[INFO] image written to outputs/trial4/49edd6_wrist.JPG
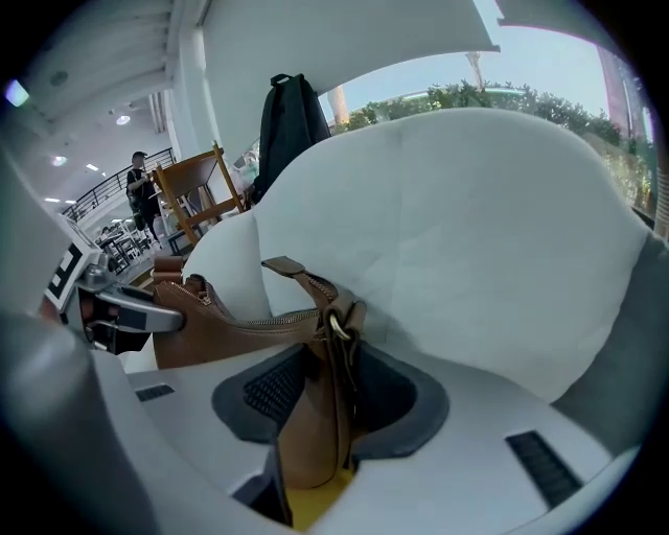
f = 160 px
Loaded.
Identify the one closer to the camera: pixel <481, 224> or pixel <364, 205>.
Pixel <481, 224>

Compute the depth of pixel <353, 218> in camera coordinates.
About 14.9 cm

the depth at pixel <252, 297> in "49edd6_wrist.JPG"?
About 21.7 cm

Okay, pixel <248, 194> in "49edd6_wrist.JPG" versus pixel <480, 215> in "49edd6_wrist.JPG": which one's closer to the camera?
Pixel <480, 215> in "49edd6_wrist.JPG"

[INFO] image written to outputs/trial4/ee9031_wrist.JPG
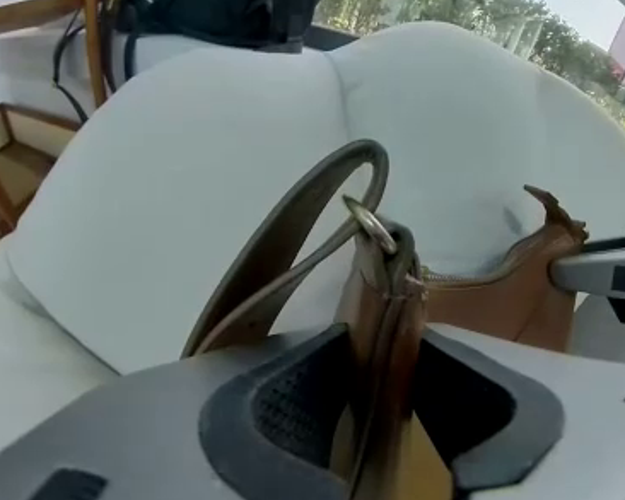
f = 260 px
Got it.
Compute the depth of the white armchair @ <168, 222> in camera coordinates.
About 13.6 cm

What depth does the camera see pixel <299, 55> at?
About 18.0 cm

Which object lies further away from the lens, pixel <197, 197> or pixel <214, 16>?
Pixel <214, 16>

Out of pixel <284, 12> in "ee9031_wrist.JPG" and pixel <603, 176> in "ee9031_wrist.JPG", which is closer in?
Pixel <603, 176> in "ee9031_wrist.JPG"

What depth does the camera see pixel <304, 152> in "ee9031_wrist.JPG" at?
About 16.6 cm

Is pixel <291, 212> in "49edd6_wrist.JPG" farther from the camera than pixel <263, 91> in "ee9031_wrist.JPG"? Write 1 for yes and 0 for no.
1

